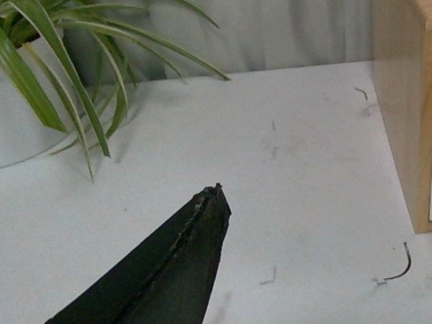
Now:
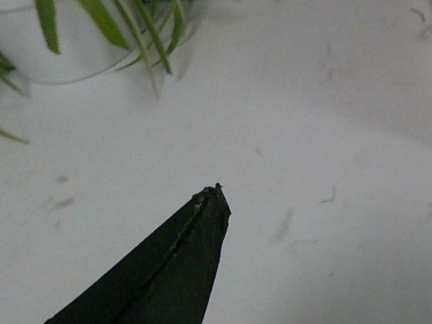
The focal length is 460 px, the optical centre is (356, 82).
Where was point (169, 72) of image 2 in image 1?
[107, 155]
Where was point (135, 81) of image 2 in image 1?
[69, 164]
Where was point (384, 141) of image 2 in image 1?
[327, 218]
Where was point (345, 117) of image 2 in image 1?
[288, 195]
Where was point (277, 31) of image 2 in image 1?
[222, 111]
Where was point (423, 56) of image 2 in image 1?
[366, 133]
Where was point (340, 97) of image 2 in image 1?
[284, 174]
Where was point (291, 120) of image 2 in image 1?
[233, 199]
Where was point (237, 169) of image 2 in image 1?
hidden
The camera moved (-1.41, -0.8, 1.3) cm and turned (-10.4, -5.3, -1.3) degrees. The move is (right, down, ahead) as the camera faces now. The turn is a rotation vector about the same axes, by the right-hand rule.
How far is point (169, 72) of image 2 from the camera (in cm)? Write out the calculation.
Match in image 1: (107, 155)
Lens distortion: small
Corrected for the turn = (107, 155) rotated by (10.4, 5.3, 1.3) degrees = (161, 65)
Disparity in x = 161 - 169 = -8 px, too small to triangulate
Estimated depth ≈ 48.6 cm
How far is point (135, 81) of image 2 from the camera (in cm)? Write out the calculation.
Match in image 1: (69, 164)
Lens distortion: small
Corrected for the turn = (69, 164) rotated by (10.4, 5.3, 1.3) degrees = (128, 72)
Disparity in y = 72 - 81 = -9 px, too small to triangulate
Estimated depth ≈ 48.6 cm
